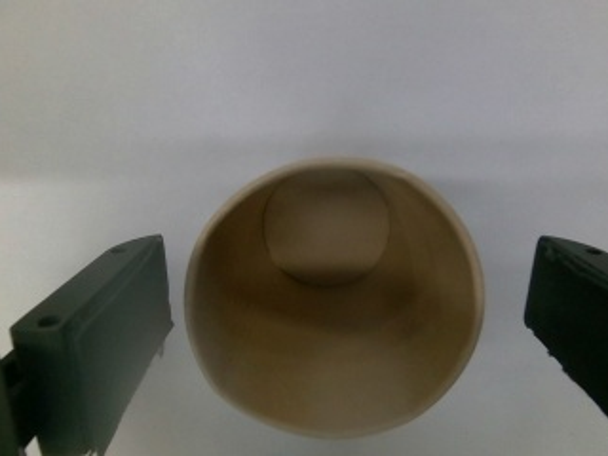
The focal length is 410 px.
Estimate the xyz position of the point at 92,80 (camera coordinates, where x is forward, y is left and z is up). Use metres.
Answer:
(0.164, 0.084, 0.058)

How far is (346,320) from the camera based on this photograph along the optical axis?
5.96 inches

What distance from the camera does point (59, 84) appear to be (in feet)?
0.539

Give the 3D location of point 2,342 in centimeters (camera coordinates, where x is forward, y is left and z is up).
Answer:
(19.8, 14.4, -5.5)

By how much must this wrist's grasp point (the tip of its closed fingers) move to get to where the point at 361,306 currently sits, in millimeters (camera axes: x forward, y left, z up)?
(46, -12, -24)

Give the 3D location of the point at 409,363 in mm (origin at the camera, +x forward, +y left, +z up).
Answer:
(119, -30, -39)

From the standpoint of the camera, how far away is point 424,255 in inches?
5.32

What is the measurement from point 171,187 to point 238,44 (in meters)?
0.064

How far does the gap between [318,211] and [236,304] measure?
57 millimetres

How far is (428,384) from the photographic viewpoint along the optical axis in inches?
4.21

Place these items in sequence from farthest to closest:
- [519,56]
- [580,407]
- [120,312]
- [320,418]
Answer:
[580,407]
[519,56]
[320,418]
[120,312]

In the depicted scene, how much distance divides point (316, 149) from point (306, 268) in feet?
0.166

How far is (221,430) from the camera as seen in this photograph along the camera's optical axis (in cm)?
21.0

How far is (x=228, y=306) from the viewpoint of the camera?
0.128 meters

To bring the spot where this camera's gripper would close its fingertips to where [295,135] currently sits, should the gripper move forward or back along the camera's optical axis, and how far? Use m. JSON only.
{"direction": "forward", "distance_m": 0.055}

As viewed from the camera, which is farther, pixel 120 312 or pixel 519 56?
pixel 519 56

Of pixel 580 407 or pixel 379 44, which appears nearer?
pixel 379 44

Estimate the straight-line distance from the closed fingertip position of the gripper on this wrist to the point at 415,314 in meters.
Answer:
0.038

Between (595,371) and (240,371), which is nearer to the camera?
(595,371)

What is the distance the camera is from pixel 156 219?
17.9cm

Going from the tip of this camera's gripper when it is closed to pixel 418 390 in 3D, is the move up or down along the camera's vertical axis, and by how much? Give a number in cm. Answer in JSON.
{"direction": "down", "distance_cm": 3.6}

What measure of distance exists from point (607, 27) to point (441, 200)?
126 millimetres

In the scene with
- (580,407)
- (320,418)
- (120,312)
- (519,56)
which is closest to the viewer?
(120,312)

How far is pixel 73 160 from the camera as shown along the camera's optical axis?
173 mm

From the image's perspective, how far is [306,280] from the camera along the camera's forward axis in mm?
179

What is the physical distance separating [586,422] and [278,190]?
0.191m

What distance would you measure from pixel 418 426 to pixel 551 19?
0.189m
